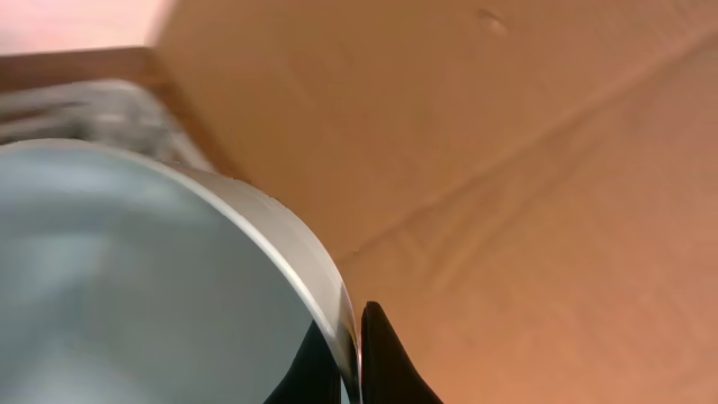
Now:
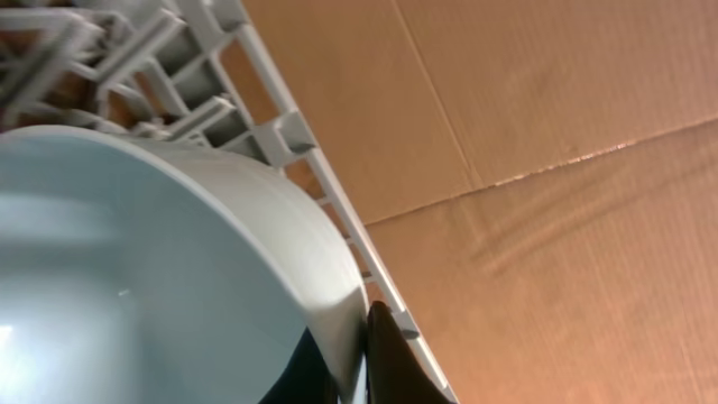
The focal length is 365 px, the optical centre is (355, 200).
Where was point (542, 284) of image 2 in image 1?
[489, 293]
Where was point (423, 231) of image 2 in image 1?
[379, 259]
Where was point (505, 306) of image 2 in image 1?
[467, 319]
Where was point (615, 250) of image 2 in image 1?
[537, 252]
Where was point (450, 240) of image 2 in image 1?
[402, 264]
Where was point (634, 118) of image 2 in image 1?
[503, 134]
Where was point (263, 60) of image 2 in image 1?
[194, 155]
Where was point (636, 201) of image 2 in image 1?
[535, 204]
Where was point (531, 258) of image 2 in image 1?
[471, 270]
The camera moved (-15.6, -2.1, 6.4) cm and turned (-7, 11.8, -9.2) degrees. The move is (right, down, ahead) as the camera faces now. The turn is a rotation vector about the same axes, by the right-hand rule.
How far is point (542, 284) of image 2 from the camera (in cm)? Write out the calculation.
Match in image 1: (489, 293)
Lens distortion: small
With the camera's turn undone = (489, 293) rotated by (7, -11.8, 9.2) degrees = (395, 256)
Parallax in x = 395 − 542 = -147 px
Pixels from centre = 395 − 355 = 40 px
Depth = (focal length × move right − pixels from centre × move ahead) / parallax = (365 × (-15.6) − 40 × 6.4) / (-147) = (-5694 − 256) / (-147) = -5950 / (-147) = 40.5 cm
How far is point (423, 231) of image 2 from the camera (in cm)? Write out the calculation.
Match in image 1: (379, 259)
Lens distortion: small
With the camera's turn undone = (379, 259) rotated by (7, -11.8, 9.2) degrees = (298, 211)
Parallax in x = 298 − 423 = -125 px
Pixels from centre = 298 − 355 = -57 px
Depth = (focal length × move right − pixels from centre × move ahead) / parallax = (365 × (-15.6) − (-57) × 6.4) / (-125) = (-5694 − (-364.8)) / (-125) = -5329.2 / (-125) = 42.6 cm
